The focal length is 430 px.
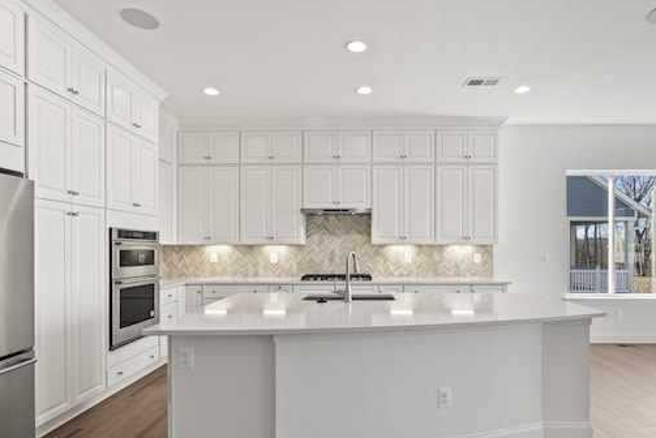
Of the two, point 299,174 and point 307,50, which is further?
point 299,174

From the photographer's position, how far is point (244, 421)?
2297 mm

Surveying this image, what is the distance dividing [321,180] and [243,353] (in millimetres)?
3312

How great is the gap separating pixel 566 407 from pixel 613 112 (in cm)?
386

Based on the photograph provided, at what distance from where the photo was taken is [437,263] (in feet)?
18.0

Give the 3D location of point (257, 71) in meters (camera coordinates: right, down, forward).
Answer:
(-0.62, -1.32, 3.92)

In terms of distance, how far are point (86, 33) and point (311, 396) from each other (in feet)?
9.91

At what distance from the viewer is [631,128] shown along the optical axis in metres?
5.48

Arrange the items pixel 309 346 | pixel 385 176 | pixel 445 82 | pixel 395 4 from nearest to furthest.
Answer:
pixel 309 346, pixel 395 4, pixel 445 82, pixel 385 176

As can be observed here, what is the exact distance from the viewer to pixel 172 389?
91.5 inches

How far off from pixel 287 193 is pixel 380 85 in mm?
1879

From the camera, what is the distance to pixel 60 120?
3.07 m

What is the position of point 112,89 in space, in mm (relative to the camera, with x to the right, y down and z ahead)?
(-1786, -1076, 3718)

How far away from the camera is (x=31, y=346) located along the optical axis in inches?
104

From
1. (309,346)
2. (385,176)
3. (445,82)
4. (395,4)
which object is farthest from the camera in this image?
(385,176)

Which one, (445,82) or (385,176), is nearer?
(445,82)

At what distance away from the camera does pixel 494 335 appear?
2493 mm

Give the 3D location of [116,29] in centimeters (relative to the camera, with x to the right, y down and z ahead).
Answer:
(-153, -137, 325)

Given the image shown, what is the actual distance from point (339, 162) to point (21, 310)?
3.63m

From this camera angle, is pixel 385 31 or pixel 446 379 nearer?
pixel 446 379

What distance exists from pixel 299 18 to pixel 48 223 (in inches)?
85.1

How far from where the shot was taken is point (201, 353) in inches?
91.7

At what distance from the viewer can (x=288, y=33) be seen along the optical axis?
10.5 ft
